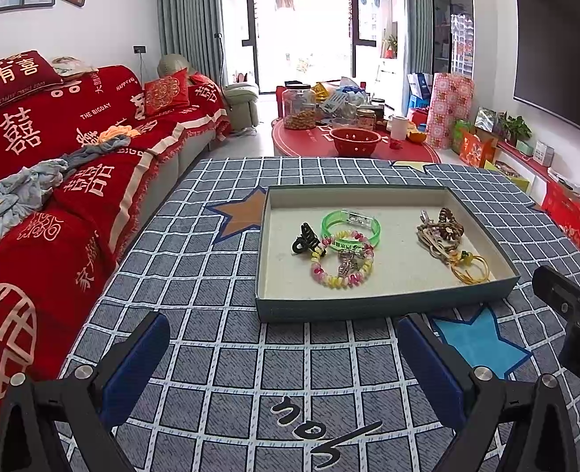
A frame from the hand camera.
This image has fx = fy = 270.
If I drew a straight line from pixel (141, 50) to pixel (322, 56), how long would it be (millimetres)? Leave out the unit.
2935
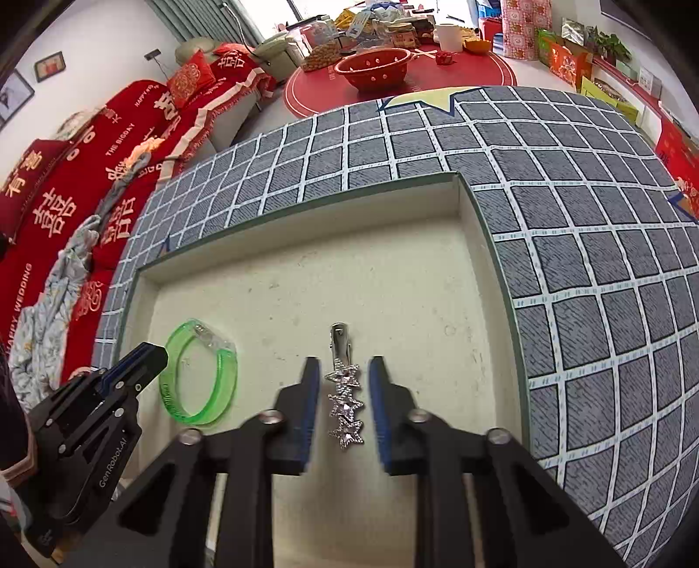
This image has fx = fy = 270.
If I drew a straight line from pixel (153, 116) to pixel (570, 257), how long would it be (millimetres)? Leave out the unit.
2177
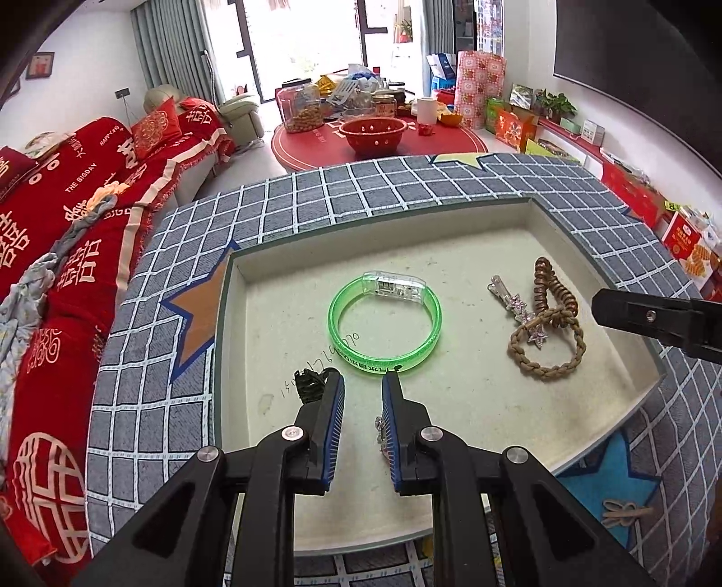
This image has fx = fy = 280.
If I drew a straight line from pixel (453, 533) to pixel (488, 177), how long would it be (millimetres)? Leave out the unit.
391
